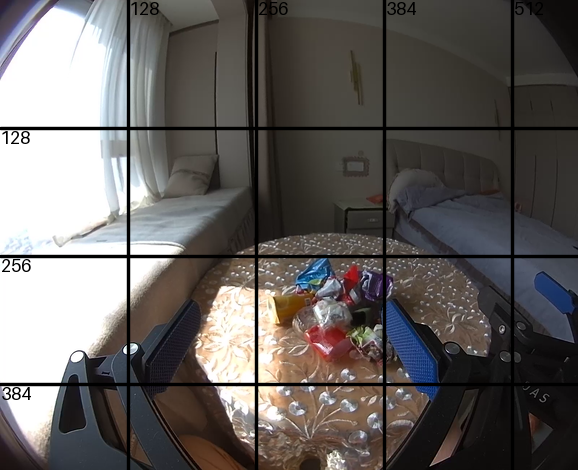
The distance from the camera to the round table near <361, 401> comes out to 23.7 cm.
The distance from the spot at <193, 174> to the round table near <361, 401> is 161.6 cm.
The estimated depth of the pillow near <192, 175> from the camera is 144.1 cm.
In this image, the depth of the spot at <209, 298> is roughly 48.9 cm.
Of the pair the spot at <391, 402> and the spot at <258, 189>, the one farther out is the spot at <258, 189>.
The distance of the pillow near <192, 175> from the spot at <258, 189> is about 50.1 cm.
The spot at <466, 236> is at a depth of 98.9 cm.
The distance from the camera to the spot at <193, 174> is 144.9 cm.
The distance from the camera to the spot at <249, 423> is 22.7 cm.
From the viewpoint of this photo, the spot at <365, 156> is 195.8 cm away.
